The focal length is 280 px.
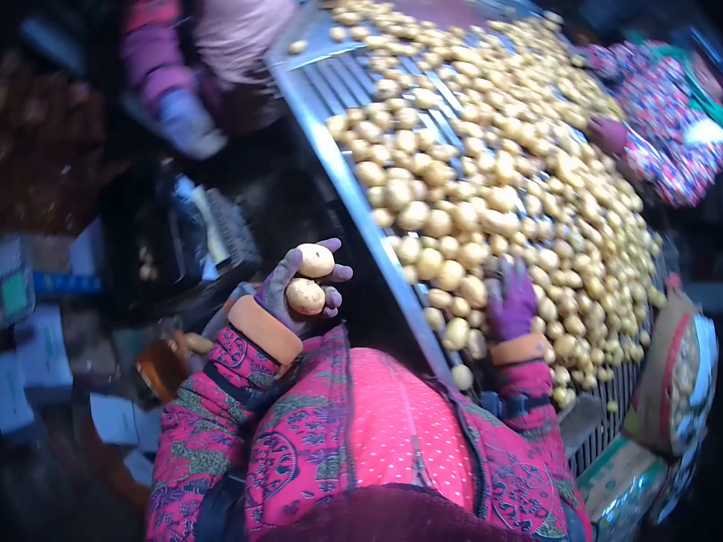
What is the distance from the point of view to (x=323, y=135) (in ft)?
1.447

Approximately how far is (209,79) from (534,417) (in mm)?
1010

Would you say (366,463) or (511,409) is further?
(511,409)

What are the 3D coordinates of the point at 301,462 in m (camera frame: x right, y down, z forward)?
(-0.045, 0.144, 0.170)

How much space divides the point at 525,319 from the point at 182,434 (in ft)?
1.706

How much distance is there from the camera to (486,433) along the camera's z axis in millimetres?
223

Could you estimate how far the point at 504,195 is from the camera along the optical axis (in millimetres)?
471

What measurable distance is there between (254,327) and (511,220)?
0.465m

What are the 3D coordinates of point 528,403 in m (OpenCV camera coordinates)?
(0.261, 0.205, 0.341)

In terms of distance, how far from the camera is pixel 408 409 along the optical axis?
0.262 m

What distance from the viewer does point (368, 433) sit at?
22.1 centimetres

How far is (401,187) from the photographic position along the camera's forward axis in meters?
0.436

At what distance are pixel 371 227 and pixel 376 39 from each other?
49.3 cm

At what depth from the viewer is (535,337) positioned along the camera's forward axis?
357mm

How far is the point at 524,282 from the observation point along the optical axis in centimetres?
42.8

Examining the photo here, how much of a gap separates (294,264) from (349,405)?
17.5 cm

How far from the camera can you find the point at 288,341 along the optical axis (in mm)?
345

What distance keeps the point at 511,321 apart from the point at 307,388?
32.8cm

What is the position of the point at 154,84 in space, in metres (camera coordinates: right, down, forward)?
(-0.332, -0.302, 0.275)
